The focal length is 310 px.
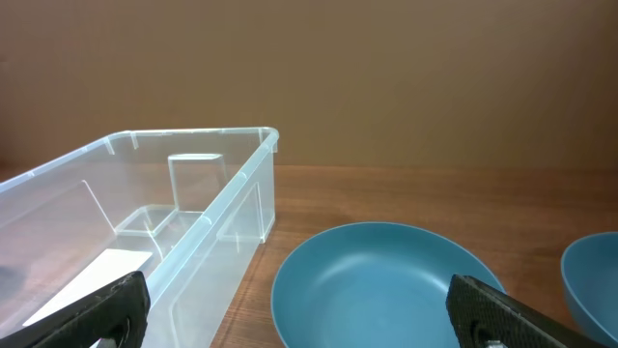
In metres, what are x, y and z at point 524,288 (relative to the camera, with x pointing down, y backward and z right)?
(0.120, -0.322, 0.227)

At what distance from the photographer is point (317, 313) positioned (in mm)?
312

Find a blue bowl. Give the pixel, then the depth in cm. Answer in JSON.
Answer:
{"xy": [387, 284], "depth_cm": 33.8}

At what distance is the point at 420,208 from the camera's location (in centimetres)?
47.4

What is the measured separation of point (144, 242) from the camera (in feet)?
1.444

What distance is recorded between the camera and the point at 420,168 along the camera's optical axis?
1.952ft

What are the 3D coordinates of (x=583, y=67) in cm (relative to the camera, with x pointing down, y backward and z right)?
(-16.0, -47.0, 42.0)

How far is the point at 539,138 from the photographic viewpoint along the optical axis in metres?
0.531

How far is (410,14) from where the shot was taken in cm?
48.9

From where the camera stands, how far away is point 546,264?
13.78 inches

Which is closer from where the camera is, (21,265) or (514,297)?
(514,297)

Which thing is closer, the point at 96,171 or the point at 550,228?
the point at 550,228

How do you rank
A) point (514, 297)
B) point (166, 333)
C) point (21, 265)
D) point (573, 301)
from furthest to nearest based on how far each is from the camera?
1. point (21, 265)
2. point (514, 297)
3. point (573, 301)
4. point (166, 333)

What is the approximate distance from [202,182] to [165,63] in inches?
11.64

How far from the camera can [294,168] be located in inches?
25.26

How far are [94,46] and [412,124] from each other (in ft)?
2.143

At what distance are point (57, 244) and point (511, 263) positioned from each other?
53.6 cm

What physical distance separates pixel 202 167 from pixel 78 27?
0.443m
